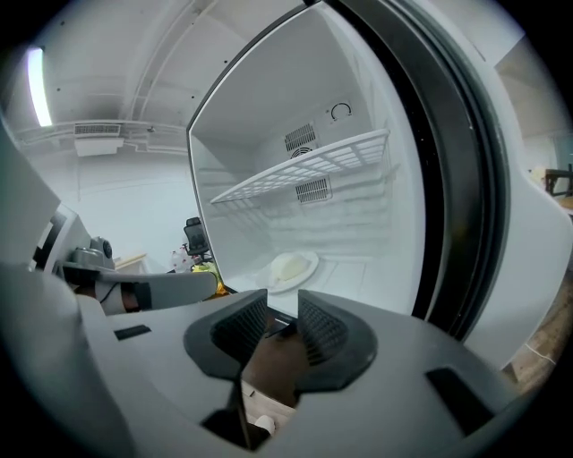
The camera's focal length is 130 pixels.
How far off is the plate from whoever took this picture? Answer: I'd say 0.287 m.
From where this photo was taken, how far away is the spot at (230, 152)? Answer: Roughly 0.351 m.
